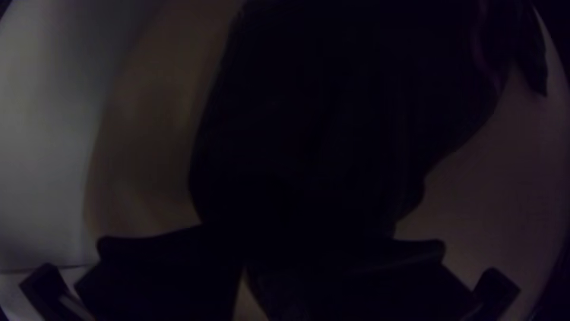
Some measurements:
**Question:** Guess how far the t-shirt located at 320,131 is from the lens. Answer in centimetres.
**Answer:** Looks like 11.3 cm.

**Question:** I need to know: is the surface at 127,160 over 10 cm from the camera?
**Answer:** yes

**Question:** So how far away from us is the surface at 164,6 in this picture (centimetres)?
**Answer:** Estimated at 25.0 cm.

**Question:** From the camera, how far is the surface at 154,128 (centimetres)?
**Answer:** Estimated at 20.7 cm.

**Question:** How far is the t-shirt located at 320,131 to the surface at 193,32 (centimetres)?
**Answer:** roughly 21.0 cm

**Question:** If you stretched a string from the surface at 124,123 straight to the surface at 127,160, how long would it be (centimetres)?
**Answer:** Estimated: 5.9 cm.

